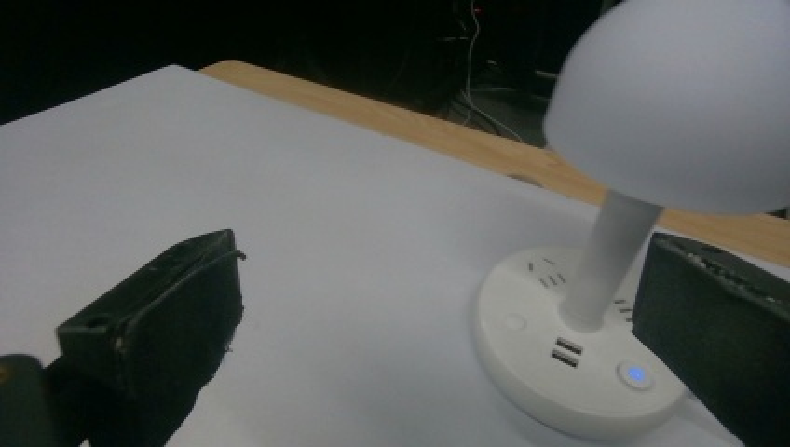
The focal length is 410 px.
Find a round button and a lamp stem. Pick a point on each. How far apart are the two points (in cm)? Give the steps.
Round button: pixel (634, 375), depth ~ 20.3 cm
Lamp stem: pixel (628, 215), depth ~ 17.4 cm
Offset in the image plane ~ 8.3 cm
Depth offset = 20.3 - 17.4 = 2.9 cm
Total distance = sqrt(offset in the image plane**2 + depth offset**2) = sqrt(8.3**2 + 2.9**2) = 8.8 cm
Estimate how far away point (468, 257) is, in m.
0.308
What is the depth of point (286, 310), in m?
0.275
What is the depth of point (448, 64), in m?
1.876
